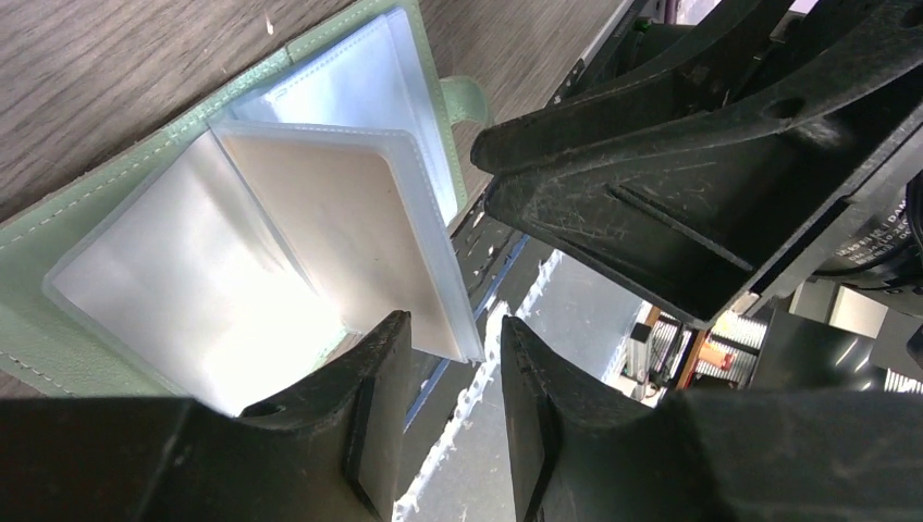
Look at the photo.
**Question:** Left/right offset of the green cover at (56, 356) with respect to the end effector?
a: 97 millimetres left
b: 97 millimetres right
**Answer:** a

**Question:** Camera distance of the green cover?
a: 243 millimetres
b: 114 millimetres
c: 25 millimetres
d: 54 millimetres
**Answer:** b

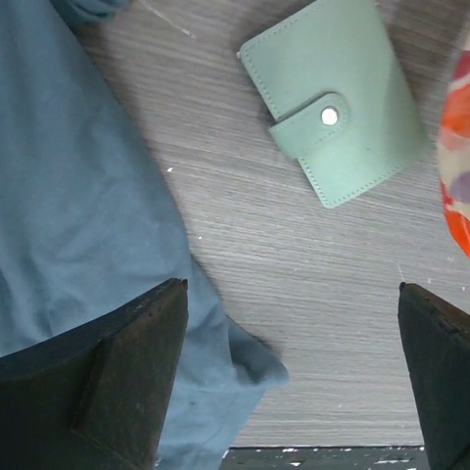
**Question:** Left/right offset of the sage-green card holder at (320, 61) with respect to the end effector (millimeters)?
**Answer:** 14 millimetres right

**Question:** Camera distance of the cloth at (34, 230)?
a: 47 millimetres
b: 100 millimetres
c: 212 millimetres
**Answer:** c

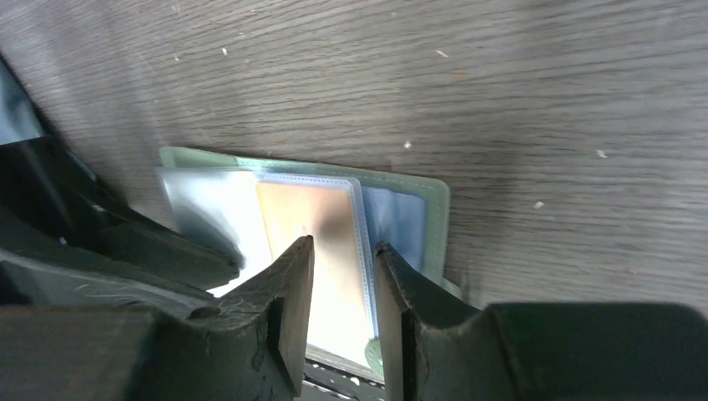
**Question:** Left/right offset of the tan card with respect to the end effector (millimeters)?
**Answer:** 18 millimetres left

**Question:** Camera distance of the tan card?
a: 82 millimetres
b: 42 millimetres
c: 162 millimetres
d: 21 millimetres
**Answer:** c

